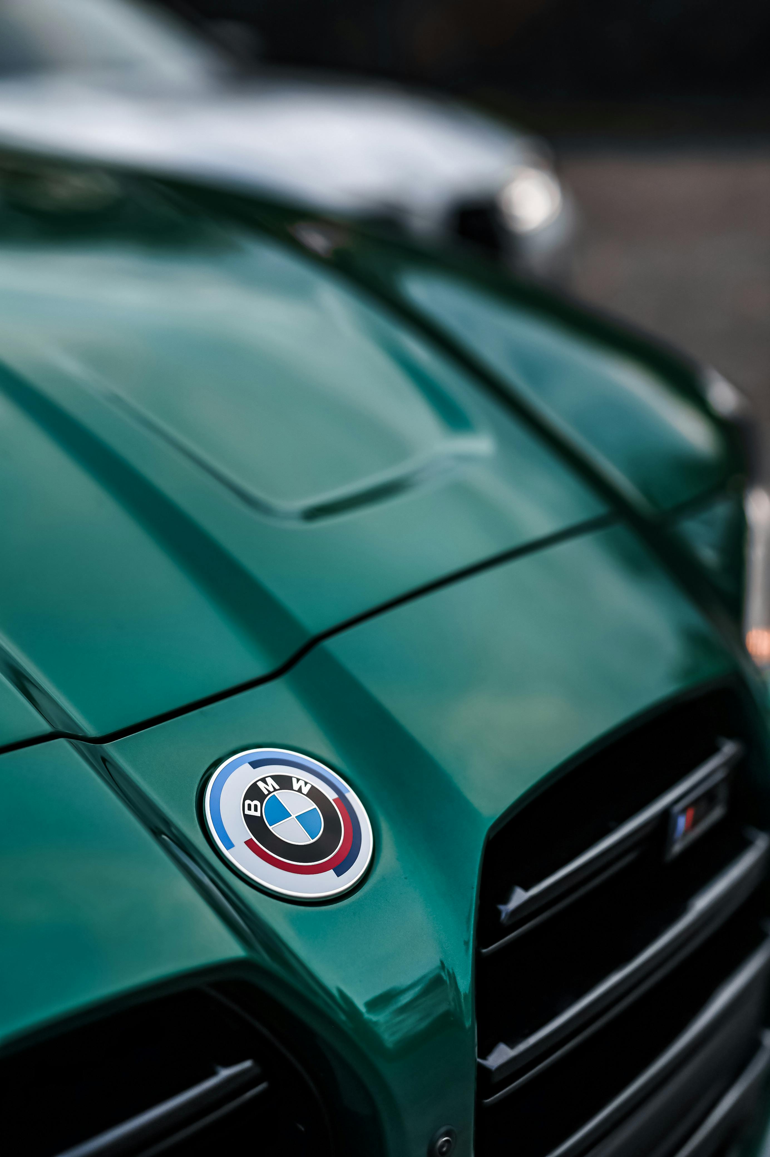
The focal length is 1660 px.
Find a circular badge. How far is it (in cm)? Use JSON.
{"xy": [288, 823], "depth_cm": 73.6}
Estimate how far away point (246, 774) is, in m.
0.746
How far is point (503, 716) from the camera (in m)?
0.821
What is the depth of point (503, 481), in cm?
96.6
